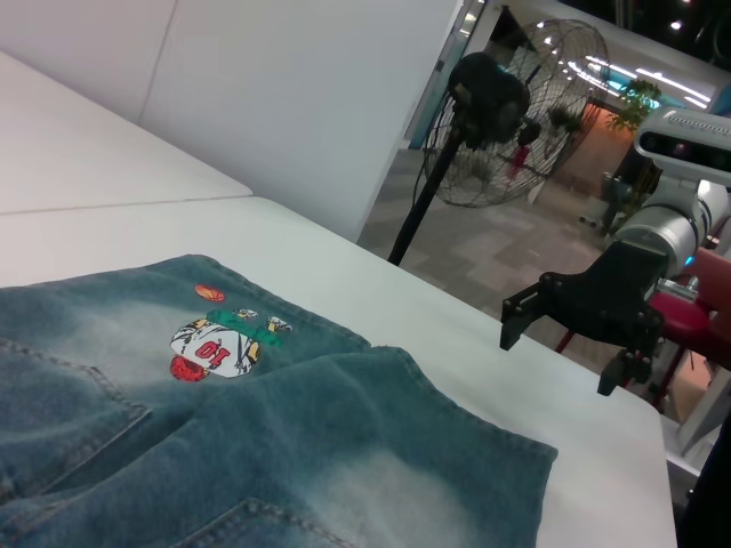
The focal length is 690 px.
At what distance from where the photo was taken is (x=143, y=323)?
493 millimetres

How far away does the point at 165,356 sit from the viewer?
0.47 m

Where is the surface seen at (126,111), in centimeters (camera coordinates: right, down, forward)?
(-35.5, -25.5, 107.6)

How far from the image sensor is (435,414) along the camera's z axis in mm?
541

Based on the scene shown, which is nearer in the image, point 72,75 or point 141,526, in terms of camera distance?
point 141,526

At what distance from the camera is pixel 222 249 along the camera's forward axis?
2.303ft

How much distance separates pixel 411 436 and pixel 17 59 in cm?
96.0

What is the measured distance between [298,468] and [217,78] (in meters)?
0.76

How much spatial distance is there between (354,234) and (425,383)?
1.496 ft

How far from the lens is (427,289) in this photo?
2.833ft

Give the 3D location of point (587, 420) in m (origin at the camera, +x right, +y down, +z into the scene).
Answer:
(0.221, 0.138, 0.674)

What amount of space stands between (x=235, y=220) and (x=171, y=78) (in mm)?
360

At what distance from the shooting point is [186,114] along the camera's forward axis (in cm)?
104.8

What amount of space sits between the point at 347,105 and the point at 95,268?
0.52m

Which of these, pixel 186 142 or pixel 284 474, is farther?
pixel 186 142

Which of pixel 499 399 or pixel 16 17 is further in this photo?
pixel 16 17

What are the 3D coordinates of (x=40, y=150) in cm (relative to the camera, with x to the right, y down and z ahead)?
(-33.9, -13.6, 75.1)

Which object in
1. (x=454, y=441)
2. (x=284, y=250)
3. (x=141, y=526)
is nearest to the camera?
(x=141, y=526)

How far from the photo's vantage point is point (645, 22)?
427.1 cm

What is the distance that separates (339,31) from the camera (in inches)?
37.71

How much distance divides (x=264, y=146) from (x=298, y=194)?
8.6 cm

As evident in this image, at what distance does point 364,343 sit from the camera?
2.031ft

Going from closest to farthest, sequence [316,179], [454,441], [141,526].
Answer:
[141,526]
[454,441]
[316,179]
